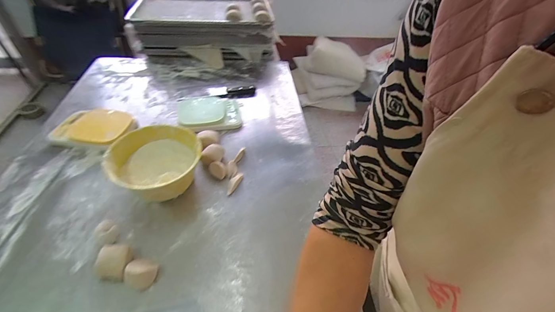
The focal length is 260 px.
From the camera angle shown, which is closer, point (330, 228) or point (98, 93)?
point (330, 228)

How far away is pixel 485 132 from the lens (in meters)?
0.16

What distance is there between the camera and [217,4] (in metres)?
1.28

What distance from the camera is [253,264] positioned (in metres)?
0.53

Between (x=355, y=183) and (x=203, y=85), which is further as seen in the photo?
(x=203, y=85)

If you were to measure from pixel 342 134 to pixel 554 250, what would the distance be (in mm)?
1943

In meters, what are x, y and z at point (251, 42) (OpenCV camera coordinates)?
(-0.112, -0.496, 1.143)

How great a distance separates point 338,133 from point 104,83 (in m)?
1.53

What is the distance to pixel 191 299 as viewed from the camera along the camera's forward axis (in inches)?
18.67

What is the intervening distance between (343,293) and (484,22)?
0.862 feet

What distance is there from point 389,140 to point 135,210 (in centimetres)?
57.3

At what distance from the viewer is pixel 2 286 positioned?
18.40 inches

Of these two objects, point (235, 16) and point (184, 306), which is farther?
point (235, 16)

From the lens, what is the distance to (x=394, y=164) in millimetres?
233

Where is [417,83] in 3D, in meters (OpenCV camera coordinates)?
(0.110, -0.057, 0.204)

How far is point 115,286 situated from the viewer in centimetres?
48.2

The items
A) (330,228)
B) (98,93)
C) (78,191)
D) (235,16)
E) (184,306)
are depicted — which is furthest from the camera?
(235,16)

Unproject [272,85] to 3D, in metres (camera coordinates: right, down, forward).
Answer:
(-0.018, -0.274, 1.024)

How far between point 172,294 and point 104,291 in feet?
0.41

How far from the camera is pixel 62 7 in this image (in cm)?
192.5

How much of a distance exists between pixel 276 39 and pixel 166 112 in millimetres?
626

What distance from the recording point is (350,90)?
230.2cm

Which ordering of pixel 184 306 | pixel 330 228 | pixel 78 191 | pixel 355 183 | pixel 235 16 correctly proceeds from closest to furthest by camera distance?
pixel 355 183 < pixel 330 228 < pixel 184 306 < pixel 78 191 < pixel 235 16
